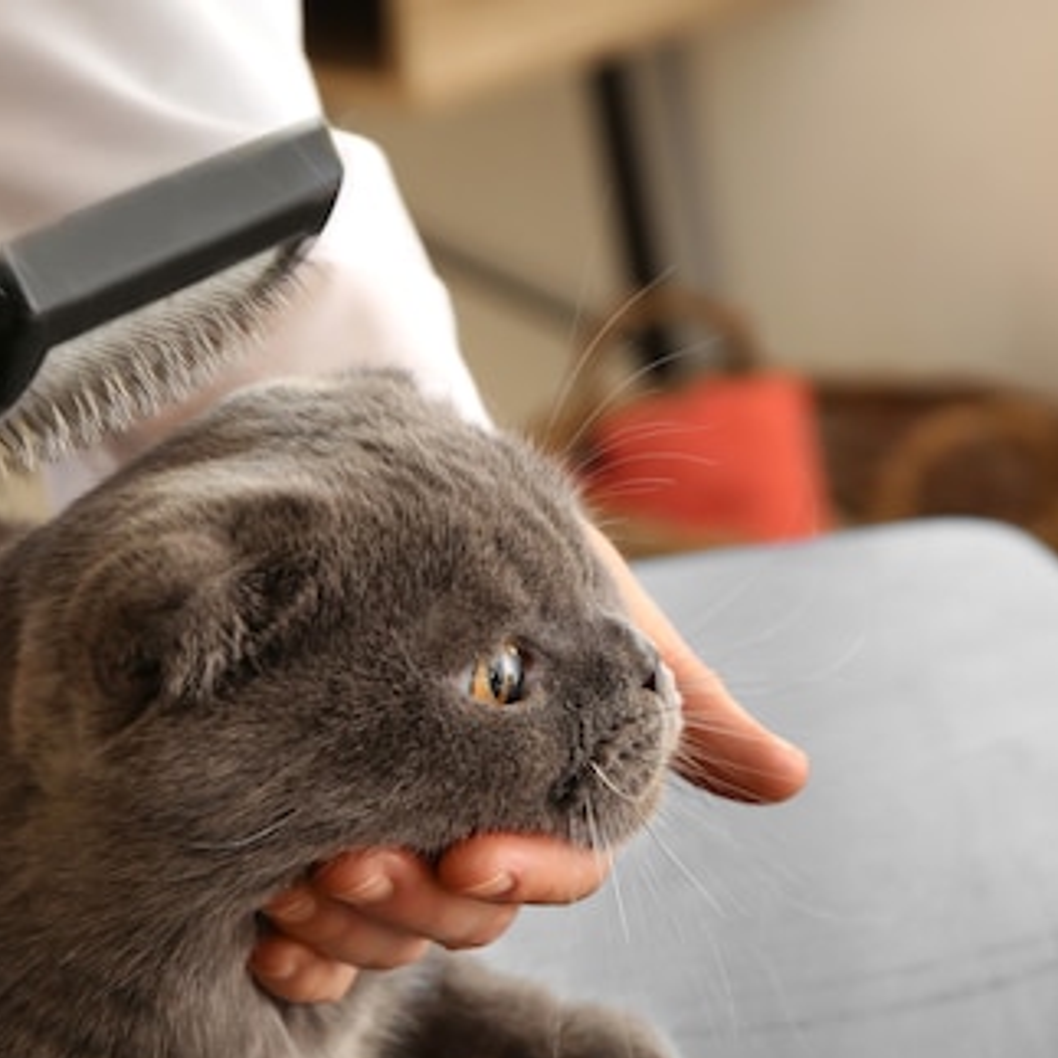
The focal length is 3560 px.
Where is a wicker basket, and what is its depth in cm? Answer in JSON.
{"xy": [981, 463], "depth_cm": 197.9}
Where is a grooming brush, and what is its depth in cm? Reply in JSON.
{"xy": [63, 322], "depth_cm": 85.0}
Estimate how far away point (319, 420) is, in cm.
96.0
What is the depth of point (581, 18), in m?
1.91
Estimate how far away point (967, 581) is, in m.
1.28
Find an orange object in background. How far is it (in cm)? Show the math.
Position in the image: (692, 434)
Endpoints: (578, 355), (827, 529)
Span in pixels = √((827 - 578)² + (529 - 355)²) = 304 px
True span ≈ 16.7 cm
Depth = focal length · true span / span in pixels = 3560 · 16.7 / 304 = 195.6 cm
